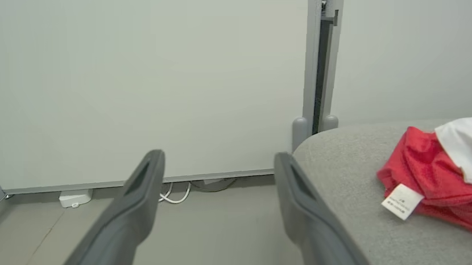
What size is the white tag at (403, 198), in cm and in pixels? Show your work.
Physical span ≈ 3.0 cm
Edge pixels: (393, 212), (411, 189)
Span in the image = √((411 − 393)² + (212 − 189)²) = 29 px
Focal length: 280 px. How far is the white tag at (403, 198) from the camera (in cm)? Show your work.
Distance = focal length × physical span / span in the image = 280 × 3.0 / 29 = 29.0 cm
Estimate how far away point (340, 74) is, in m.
0.68
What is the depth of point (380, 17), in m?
0.61
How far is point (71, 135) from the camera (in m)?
0.77
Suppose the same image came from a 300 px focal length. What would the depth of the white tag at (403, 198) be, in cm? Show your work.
Distance = focal length × physical span / span in the image = 300 × 3.0 / 29 = 31.0 cm
